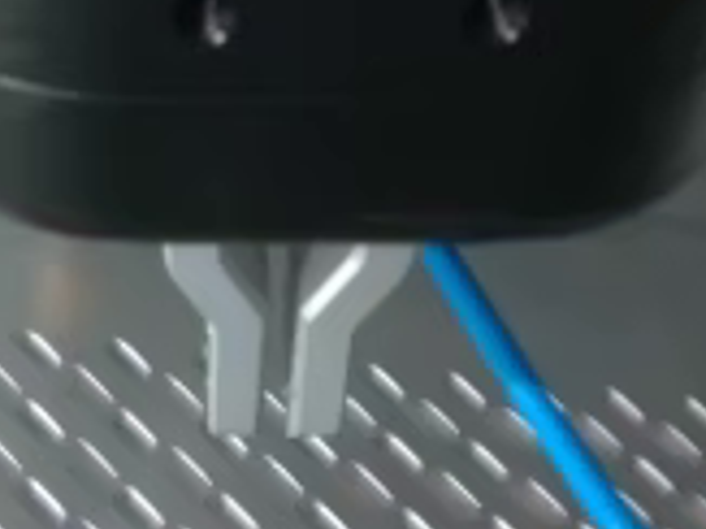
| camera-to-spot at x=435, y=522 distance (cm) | 28.2 |
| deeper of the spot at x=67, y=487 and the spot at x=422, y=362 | spot at x=422, y=362 |
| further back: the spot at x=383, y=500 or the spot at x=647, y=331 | spot at x=647, y=331 |
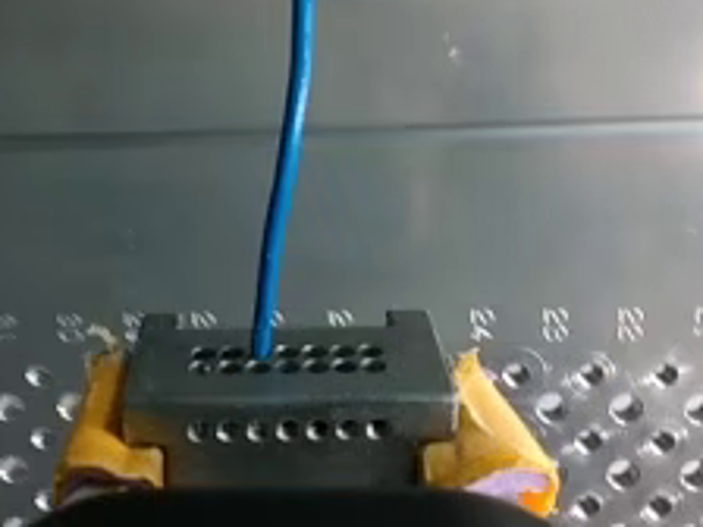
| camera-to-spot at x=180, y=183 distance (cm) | 26.5 |
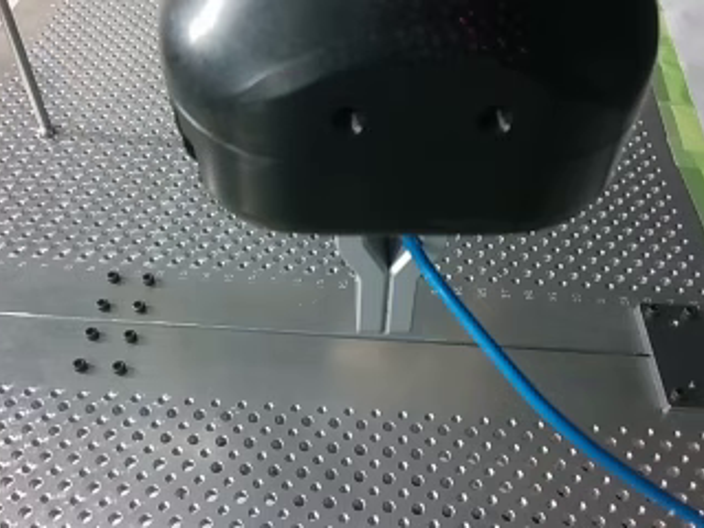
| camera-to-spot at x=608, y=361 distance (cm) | 53.5 |
